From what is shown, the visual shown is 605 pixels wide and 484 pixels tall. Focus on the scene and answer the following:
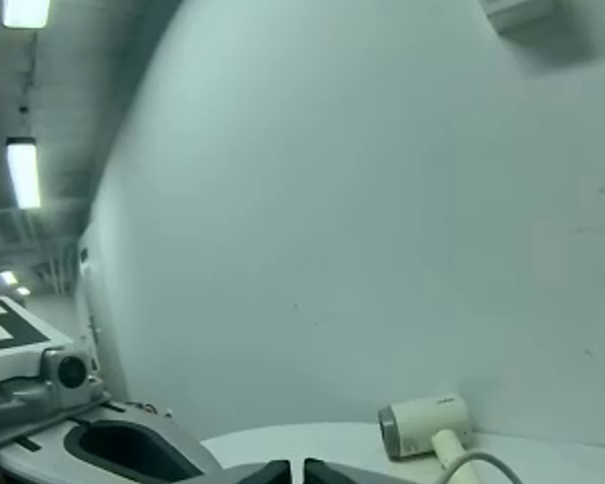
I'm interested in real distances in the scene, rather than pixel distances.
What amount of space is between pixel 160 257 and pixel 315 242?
88.6cm

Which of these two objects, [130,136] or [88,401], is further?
[130,136]

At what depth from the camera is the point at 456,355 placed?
385 mm

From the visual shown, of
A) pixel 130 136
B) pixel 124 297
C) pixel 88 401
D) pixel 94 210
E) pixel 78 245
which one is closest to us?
pixel 88 401

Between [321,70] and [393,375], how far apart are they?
56.7 centimetres

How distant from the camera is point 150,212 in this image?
49.71 inches

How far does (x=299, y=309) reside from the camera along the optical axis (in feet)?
2.03

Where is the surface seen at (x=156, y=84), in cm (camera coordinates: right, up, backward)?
(-61.3, 69.6, -118.7)

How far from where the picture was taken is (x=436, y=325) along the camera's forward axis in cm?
41.0

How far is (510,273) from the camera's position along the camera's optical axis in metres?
0.34

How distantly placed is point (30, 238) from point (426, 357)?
4.17 m

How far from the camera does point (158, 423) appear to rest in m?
0.14

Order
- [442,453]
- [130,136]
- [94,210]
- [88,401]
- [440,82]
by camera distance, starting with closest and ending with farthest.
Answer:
[88,401], [442,453], [440,82], [130,136], [94,210]

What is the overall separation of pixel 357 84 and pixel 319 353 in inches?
19.93

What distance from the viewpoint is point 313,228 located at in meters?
0.58

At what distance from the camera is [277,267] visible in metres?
0.67

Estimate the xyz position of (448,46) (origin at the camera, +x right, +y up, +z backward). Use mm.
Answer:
(204, 284, -383)

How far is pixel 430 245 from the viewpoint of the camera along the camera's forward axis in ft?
1.37

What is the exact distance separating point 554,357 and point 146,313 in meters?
1.61

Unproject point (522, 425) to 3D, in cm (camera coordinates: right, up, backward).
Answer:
(30.7, -23.5, -30.7)

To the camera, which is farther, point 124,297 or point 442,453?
point 124,297

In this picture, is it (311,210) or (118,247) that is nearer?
(311,210)

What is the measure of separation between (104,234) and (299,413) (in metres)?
2.17
